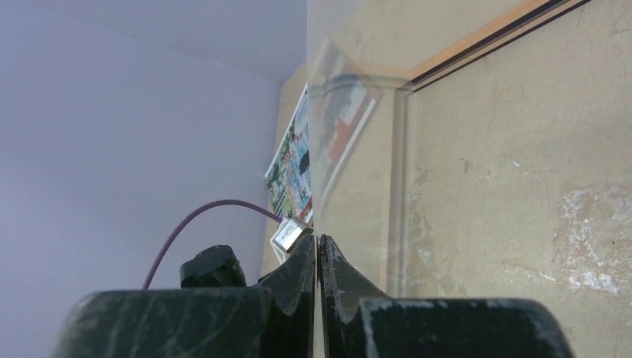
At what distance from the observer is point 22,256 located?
0.660 metres

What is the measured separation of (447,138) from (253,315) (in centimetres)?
38.0

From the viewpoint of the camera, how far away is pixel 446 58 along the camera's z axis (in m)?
0.391

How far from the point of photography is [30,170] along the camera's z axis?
0.688 m

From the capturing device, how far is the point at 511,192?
0.967 ft

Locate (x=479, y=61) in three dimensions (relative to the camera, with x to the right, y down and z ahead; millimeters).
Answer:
(175, -125, 353)

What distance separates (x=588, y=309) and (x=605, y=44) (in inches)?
7.79

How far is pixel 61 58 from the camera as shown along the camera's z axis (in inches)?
29.34

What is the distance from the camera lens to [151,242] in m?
0.766

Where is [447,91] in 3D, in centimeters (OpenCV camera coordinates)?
(15.3, -10.2, 38.6)

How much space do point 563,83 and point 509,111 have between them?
0.048m

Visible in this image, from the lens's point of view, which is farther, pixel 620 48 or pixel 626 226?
pixel 620 48

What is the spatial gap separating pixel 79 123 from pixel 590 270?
899 mm

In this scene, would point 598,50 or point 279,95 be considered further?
point 279,95

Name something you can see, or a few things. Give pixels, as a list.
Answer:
- pane [360, 149]

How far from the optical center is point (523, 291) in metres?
0.269

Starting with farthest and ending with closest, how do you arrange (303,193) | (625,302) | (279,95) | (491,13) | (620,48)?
(279,95) → (303,193) → (491,13) → (620,48) → (625,302)

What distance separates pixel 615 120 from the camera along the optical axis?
234 millimetres
